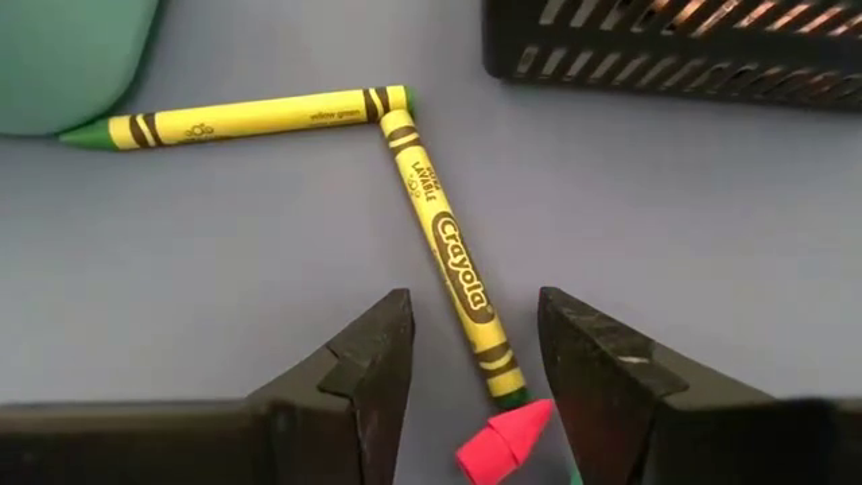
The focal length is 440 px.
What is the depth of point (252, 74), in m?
0.123
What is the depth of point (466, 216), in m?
0.115
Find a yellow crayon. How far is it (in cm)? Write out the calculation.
Position in the image: (477, 315)
Edges: (392, 112), (516, 407)
Apparent size = √((516 - 392)² + (407 - 112)²) = 320 px
Actual size ≈ 7.9 cm
Distance from the camera = focal length · actual size / apparent size = 440 · 7.9 / 320 = 10.9 cm
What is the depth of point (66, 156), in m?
0.113
